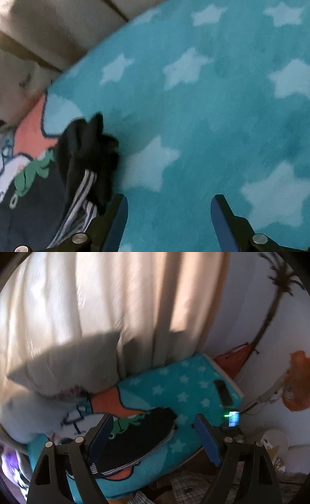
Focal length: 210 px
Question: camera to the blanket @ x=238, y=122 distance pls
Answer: The camera is 16.6 cm from the blanket @ x=238, y=122.

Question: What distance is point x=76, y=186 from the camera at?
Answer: Point x=76, y=186 sits about 17.9 cm away.

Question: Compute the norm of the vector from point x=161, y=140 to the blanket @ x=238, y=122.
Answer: Looks like 7.4 cm.

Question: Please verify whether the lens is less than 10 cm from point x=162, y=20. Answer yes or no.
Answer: No.

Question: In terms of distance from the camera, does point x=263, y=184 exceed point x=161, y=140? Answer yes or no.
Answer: No.

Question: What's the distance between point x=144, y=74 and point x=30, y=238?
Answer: Straight line: 27.0 cm.

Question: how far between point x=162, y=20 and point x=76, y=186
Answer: I get 26.5 cm.

